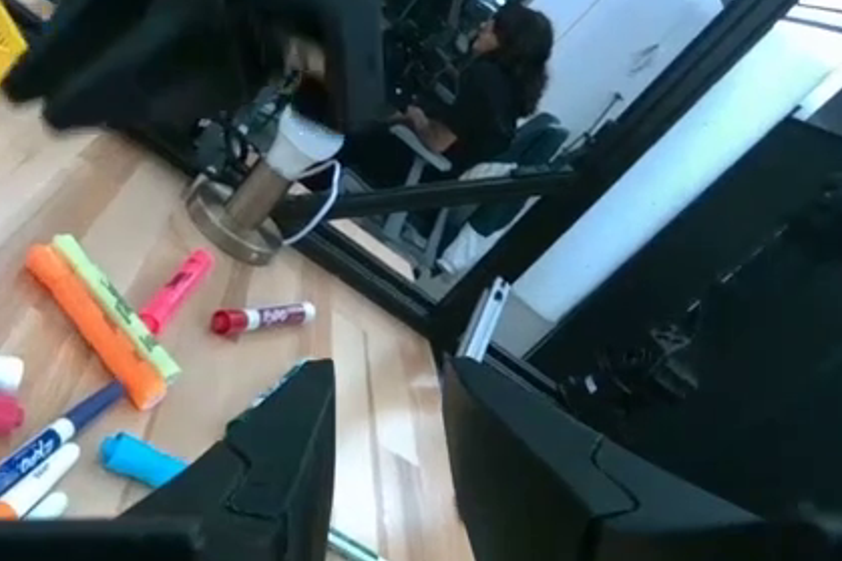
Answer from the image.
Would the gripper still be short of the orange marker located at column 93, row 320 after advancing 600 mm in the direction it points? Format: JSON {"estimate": false}
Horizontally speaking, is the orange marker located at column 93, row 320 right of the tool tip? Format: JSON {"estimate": false}
